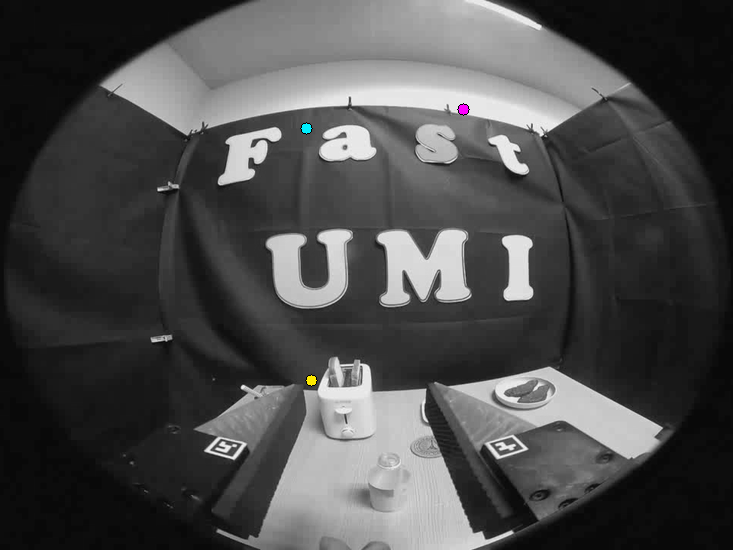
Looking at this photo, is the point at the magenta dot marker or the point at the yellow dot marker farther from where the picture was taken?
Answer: The point at the magenta dot marker.
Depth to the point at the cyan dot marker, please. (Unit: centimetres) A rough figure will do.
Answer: ~89 centimeters.
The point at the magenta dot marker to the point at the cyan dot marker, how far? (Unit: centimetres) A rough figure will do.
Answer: ~83 centimeters.
